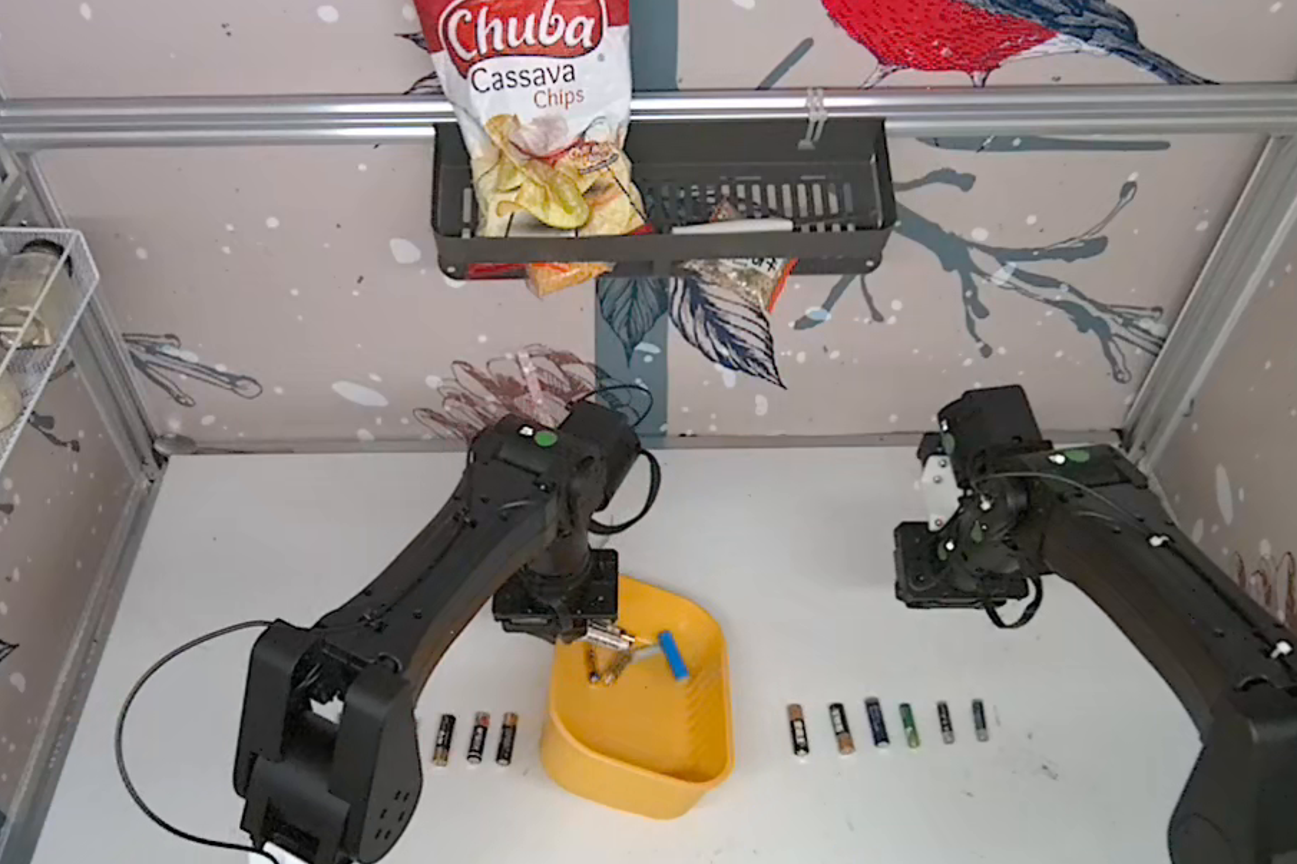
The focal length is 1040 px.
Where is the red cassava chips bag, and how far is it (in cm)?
(545, 109), 86.0 cm
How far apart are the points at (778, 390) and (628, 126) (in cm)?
44.6
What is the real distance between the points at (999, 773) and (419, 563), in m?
0.624
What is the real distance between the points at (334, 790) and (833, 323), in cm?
83.7
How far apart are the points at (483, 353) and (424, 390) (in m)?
0.088
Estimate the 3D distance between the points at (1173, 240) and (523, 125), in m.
0.721
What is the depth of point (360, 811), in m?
0.564
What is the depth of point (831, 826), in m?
0.934
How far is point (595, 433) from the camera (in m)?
0.783
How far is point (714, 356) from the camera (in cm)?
121.5
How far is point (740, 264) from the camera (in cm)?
90.9
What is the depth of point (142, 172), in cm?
101.2
